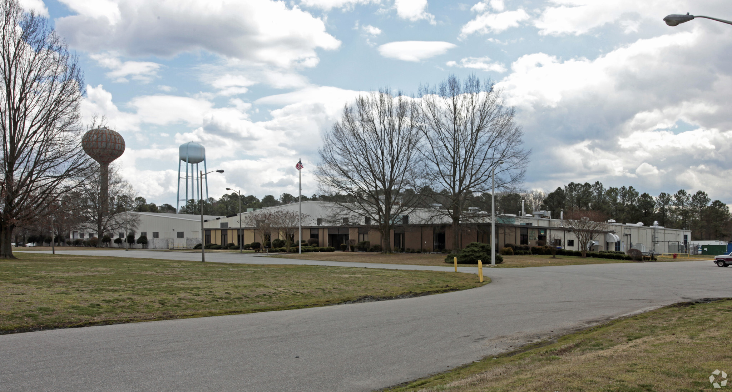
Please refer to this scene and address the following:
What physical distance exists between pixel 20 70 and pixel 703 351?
122 ft

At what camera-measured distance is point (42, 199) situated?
3128 cm

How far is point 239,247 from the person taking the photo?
74.7 meters

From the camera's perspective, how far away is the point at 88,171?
32.7 metres

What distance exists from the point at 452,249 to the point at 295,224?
26.5 m

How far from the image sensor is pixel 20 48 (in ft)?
102

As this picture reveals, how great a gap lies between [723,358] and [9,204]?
3572 cm

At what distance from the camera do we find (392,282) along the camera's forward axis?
2134cm

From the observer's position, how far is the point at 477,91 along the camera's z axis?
46469 millimetres

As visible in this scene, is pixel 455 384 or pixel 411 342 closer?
pixel 455 384

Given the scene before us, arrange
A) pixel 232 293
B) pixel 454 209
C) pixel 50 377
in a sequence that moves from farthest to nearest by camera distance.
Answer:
pixel 454 209 → pixel 232 293 → pixel 50 377

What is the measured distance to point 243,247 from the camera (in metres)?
71.9

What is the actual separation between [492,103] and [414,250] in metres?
20.3

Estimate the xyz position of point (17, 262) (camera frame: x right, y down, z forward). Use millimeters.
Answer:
(-19758, 3757, 27750)

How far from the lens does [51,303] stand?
40.6 ft

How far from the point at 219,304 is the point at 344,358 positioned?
748 centimetres

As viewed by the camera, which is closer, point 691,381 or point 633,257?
point 691,381

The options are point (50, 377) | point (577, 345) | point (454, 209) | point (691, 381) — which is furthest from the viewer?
point (454, 209)

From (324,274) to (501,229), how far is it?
35865mm

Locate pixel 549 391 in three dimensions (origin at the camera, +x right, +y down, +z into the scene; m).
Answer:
(2.02, 2.15, 5.39)

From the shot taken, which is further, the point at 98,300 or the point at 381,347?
the point at 98,300

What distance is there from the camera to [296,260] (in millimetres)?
43094

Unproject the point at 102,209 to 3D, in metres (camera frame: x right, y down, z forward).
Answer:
(-40.43, 2.11, 75.00)
